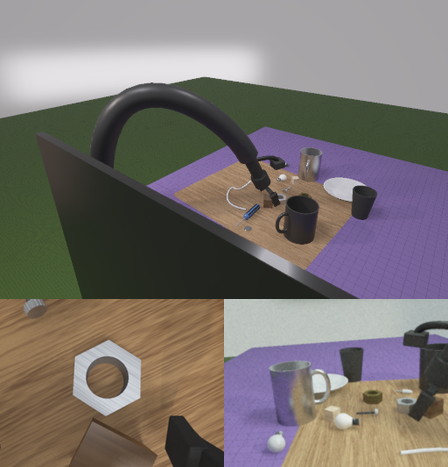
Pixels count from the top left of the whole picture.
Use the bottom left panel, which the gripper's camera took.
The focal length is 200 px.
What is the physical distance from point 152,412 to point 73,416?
0.175 feet

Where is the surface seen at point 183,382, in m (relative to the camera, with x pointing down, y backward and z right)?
(0.000, -0.140, 0.048)

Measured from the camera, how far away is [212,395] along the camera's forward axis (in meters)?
0.14

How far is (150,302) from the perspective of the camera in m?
0.14

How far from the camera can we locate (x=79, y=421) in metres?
0.13

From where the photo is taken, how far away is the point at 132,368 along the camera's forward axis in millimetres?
117

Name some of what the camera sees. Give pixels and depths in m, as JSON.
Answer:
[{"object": "nut", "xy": [116, 360], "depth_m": 0.120}, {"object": "block", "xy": [110, 449], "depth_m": 0.100}]

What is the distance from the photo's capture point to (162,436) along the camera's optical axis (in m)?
0.14

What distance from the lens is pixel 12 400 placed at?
5.06 inches

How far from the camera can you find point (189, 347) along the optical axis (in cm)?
14.3

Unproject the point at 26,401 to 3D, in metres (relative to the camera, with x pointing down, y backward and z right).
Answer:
(0.013, -0.129, -0.057)

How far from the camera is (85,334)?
0.14 metres

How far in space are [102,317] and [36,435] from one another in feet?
0.30

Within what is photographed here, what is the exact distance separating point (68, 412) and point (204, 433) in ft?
0.30
